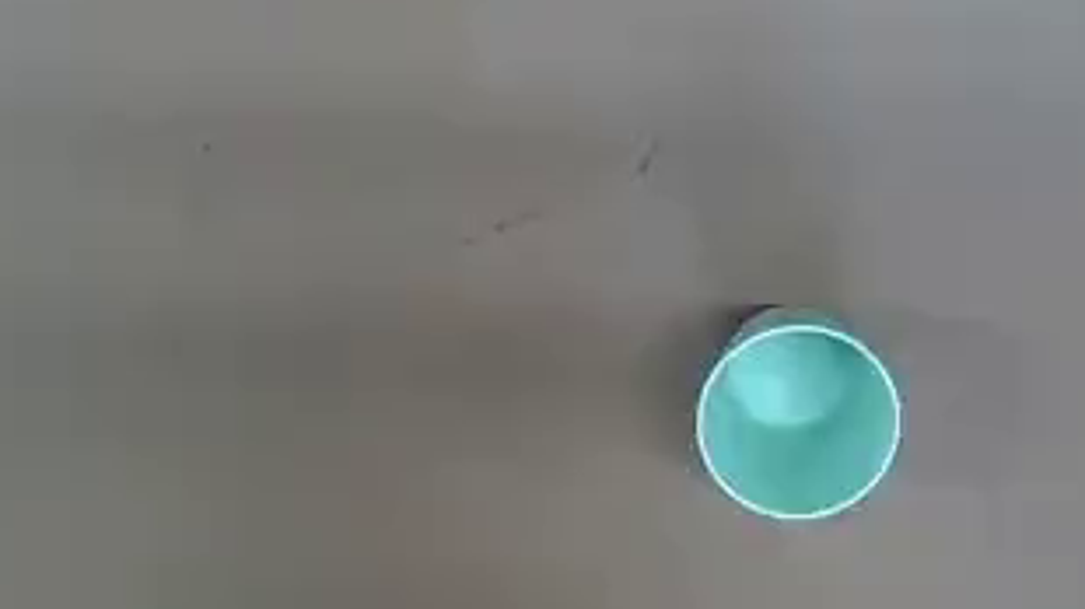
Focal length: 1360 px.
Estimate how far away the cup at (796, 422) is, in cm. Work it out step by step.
Actual size ≈ 8.5 cm
Edge pixels: (741, 506), (854, 337)
Size in the image = √((854 − 741)² + (506 − 337)²) = 203 px
Distance from the camera = focal length × actual size / size in the image = 1360 × 8.5 / 203 = 56.9 cm
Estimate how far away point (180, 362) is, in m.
0.608
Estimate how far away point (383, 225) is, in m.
0.598
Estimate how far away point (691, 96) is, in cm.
58.7
